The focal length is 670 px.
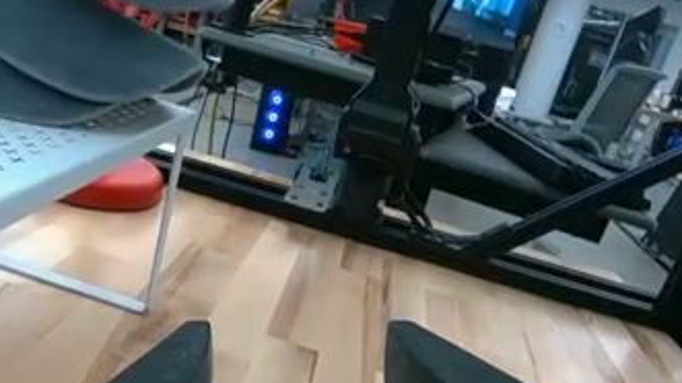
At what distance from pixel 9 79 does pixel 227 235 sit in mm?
369

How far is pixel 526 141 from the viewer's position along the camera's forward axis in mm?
1110

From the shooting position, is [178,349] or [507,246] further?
[507,246]

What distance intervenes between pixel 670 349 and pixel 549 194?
30.9 cm

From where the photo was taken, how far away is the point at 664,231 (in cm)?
86.0

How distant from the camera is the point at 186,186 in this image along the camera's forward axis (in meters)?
0.784

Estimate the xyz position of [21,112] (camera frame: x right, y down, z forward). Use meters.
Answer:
(-0.169, -0.042, 0.334)

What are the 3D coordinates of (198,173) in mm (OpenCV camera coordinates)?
(-172, -21, 792)

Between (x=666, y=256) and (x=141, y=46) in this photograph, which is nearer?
(x=141, y=46)

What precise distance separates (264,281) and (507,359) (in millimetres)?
224

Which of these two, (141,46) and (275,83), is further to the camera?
(275,83)

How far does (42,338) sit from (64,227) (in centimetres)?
19.7

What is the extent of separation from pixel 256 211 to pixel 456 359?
710mm

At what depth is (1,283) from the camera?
47.0 centimetres

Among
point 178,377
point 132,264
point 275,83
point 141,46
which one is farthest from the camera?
point 275,83

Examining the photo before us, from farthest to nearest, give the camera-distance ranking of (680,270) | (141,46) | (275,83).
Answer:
(275,83)
(680,270)
(141,46)

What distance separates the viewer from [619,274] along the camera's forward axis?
2.781 feet

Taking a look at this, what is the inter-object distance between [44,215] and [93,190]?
5.5 cm

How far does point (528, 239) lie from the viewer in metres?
0.803

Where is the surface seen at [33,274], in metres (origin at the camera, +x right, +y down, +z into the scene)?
(-0.240, 0.065, 0.491)

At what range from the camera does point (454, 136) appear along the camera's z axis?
1.175 m

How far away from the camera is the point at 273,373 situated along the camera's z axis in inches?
18.37

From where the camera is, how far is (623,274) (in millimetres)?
849
